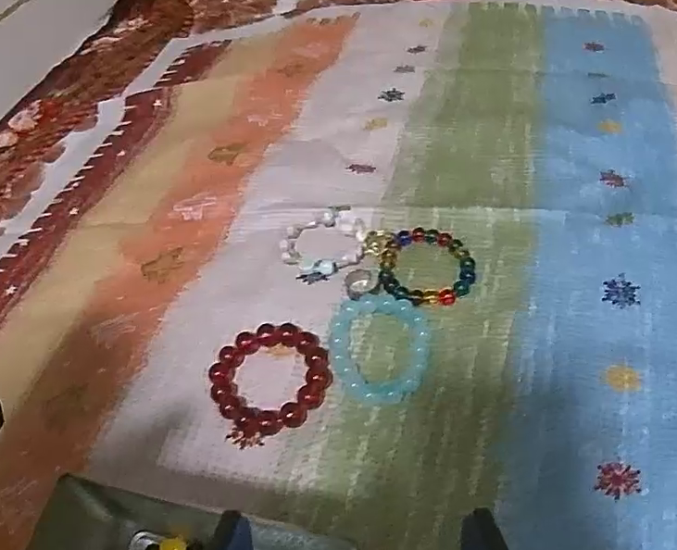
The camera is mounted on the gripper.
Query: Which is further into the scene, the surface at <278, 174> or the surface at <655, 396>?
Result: the surface at <278, 174>
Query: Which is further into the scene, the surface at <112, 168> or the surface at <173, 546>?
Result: the surface at <112, 168>
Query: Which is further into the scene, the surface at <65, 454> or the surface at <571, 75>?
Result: the surface at <571, 75>
